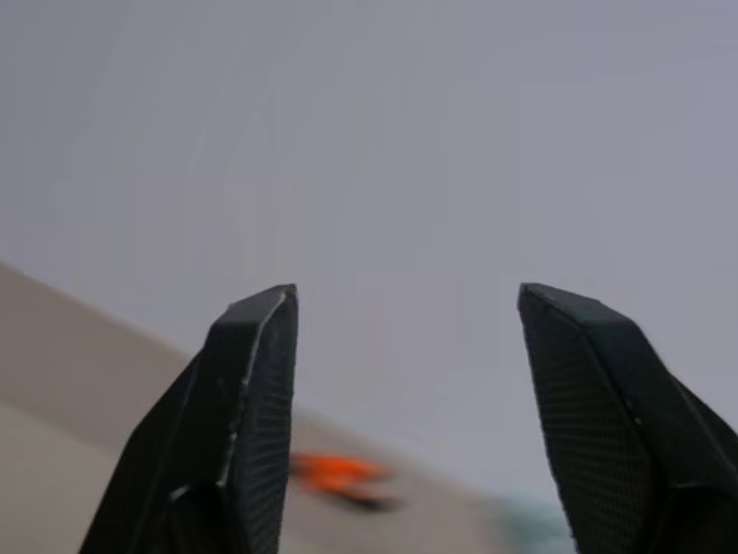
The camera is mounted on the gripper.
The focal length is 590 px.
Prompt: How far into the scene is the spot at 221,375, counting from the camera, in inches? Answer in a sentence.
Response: Looking through the camera, the spot at 221,375 is about 2.8 inches away.

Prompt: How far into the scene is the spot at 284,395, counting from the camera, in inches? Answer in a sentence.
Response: Looking through the camera, the spot at 284,395 is about 3.5 inches away.

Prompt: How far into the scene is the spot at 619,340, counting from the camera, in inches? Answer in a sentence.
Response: Looking through the camera, the spot at 619,340 is about 3.0 inches away.

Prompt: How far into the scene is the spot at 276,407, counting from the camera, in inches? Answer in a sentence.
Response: Looking through the camera, the spot at 276,407 is about 3.2 inches away.

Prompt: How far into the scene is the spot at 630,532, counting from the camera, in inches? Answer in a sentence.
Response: Looking through the camera, the spot at 630,532 is about 2.6 inches away.

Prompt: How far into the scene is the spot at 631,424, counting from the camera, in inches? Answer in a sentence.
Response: Looking through the camera, the spot at 631,424 is about 2.6 inches away.

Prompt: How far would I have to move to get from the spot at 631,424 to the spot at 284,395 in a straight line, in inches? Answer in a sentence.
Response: Taking depth into account, the spot at 631,424 and the spot at 284,395 are 1.9 inches apart.

